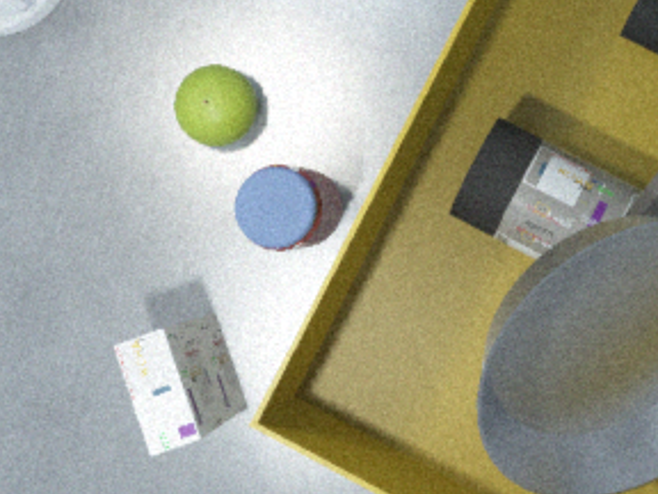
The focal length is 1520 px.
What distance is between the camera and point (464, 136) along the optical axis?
4.134ft

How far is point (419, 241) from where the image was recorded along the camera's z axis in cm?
126.8

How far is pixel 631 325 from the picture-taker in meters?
1.098

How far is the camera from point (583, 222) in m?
1.161

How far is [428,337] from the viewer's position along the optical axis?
4.161ft

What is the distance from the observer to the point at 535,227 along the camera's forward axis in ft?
3.844

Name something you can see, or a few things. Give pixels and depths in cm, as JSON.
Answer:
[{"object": "box", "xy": [181, 383], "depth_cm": 111.9}, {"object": "pan", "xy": [652, 339], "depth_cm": 111.2}]
